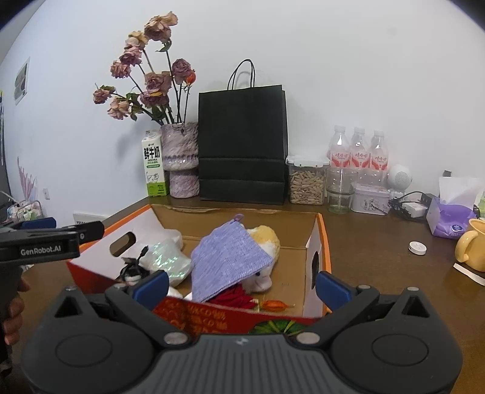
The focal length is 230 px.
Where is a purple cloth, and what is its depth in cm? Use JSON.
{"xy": [230, 258], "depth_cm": 25.6}
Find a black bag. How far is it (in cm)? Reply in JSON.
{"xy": [242, 145], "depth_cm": 59.9}
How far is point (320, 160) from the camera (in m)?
0.564
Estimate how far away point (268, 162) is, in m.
0.592
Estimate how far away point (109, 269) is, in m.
0.302
